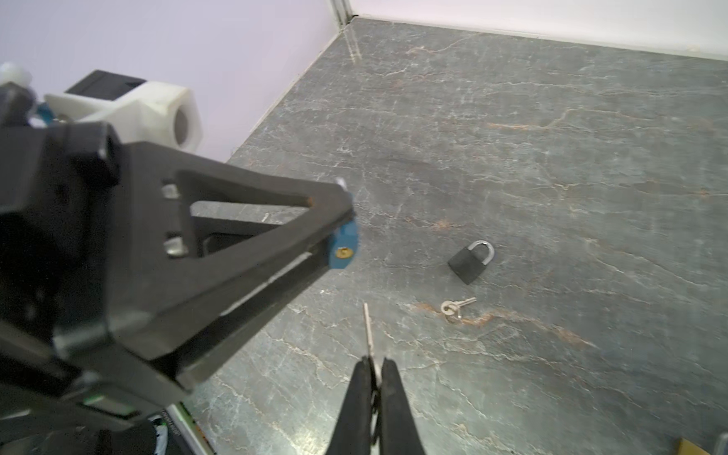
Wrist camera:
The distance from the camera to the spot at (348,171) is 17.3 in.
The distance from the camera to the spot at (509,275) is 12.1 in.
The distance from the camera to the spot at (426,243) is 13.8 in.
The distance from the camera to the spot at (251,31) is 20.9 in.
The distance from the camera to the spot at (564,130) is 14.3 in.
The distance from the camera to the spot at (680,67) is 14.0 in.
